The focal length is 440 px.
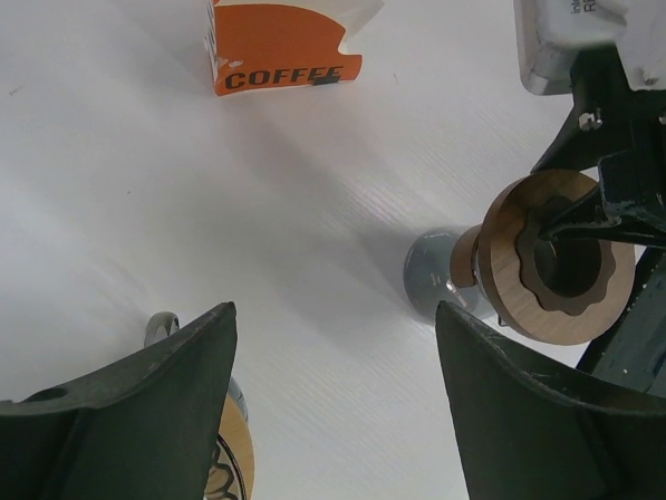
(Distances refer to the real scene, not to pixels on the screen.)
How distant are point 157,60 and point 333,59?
14.7 cm

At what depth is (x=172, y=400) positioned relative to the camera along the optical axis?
0.093 m

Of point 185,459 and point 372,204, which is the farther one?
point 372,204

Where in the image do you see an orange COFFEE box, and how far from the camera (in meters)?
(277, 44), 0.310 meters

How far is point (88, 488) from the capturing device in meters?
0.064

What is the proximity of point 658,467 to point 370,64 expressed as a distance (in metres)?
0.409

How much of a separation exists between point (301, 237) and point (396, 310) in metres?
0.105

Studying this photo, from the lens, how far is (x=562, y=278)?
25.7 centimetres

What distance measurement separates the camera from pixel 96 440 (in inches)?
2.55

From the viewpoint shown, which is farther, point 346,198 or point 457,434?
point 346,198

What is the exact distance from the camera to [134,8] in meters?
0.368

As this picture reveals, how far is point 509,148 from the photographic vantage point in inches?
16.82

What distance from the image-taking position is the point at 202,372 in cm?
11.2

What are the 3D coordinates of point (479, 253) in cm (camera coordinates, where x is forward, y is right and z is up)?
(23.8, 8.1, -0.2)

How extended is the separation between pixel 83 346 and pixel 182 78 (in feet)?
0.749

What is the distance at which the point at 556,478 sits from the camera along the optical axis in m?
0.066

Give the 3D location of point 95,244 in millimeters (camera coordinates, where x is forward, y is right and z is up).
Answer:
(337, -183, 4)

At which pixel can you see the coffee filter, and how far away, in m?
(354, 5), 0.296 m

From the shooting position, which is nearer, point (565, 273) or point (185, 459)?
point (185, 459)
